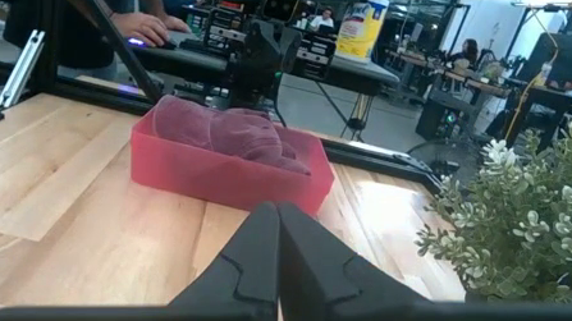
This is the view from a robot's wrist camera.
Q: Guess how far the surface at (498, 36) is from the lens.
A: 196.3 in
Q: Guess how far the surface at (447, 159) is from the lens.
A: 127.3 in
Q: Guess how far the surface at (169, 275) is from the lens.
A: 14.3 in
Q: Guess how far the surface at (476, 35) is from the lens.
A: 198.7 in
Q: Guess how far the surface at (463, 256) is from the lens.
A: 11.5 in
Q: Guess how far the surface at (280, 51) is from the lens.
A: 20.6 in
